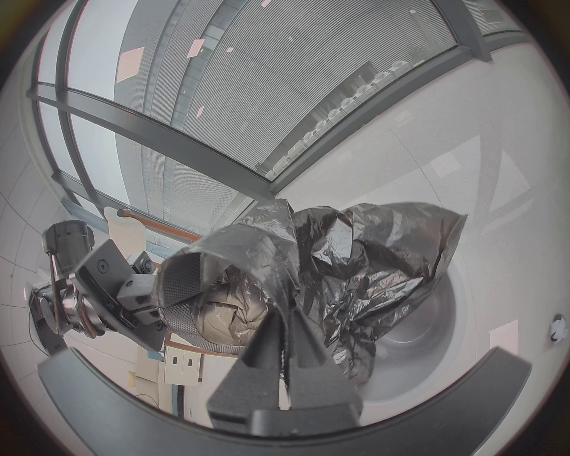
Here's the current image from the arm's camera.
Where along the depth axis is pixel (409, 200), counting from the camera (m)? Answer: 0.341 m
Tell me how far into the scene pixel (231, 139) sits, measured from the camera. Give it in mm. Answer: 729 mm
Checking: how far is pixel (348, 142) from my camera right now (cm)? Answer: 62.4 cm
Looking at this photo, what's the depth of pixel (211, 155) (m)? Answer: 0.794 m
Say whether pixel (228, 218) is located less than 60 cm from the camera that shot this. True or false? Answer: false
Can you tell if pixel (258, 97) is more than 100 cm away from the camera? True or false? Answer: false
